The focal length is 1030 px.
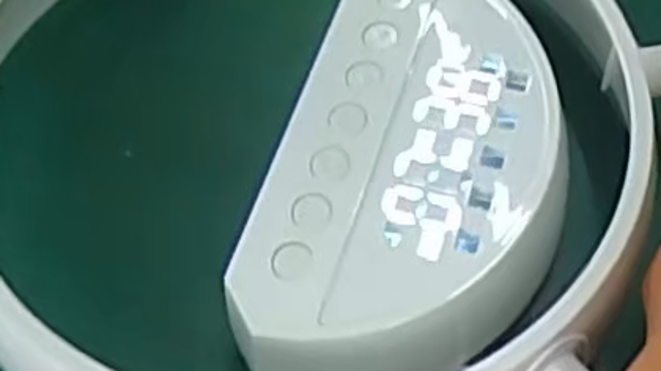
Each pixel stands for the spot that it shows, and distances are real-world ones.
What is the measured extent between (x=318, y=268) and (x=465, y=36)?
0.212ft

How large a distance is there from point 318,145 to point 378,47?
0.093ft

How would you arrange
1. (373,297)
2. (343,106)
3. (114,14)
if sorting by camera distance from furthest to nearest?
(114,14) > (343,106) > (373,297)

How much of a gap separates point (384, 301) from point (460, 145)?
0.038 meters

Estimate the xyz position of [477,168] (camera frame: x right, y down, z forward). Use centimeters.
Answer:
(3.0, -0.3, 21.0)

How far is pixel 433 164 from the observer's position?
21.2 centimetres

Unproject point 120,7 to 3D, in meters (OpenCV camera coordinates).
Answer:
(-0.056, -0.048, 0.272)

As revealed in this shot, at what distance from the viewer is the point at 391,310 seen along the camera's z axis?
197 millimetres

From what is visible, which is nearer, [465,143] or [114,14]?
[465,143]

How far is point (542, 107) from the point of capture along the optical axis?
0.709 ft

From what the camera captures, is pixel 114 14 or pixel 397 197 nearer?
pixel 397 197

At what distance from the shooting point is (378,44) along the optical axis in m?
0.228

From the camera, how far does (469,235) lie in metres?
0.204

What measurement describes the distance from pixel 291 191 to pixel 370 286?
2.6cm

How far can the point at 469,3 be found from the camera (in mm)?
232

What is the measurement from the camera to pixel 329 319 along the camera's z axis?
0.197 m

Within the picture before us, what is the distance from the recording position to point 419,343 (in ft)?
0.653

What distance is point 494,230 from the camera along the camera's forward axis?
203 mm

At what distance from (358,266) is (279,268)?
0.016 m

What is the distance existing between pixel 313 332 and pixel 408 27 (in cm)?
7.5

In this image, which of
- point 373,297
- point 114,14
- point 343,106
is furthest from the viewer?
point 114,14

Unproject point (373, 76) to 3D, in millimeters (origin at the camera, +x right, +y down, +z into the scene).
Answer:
(9, -24, 223)
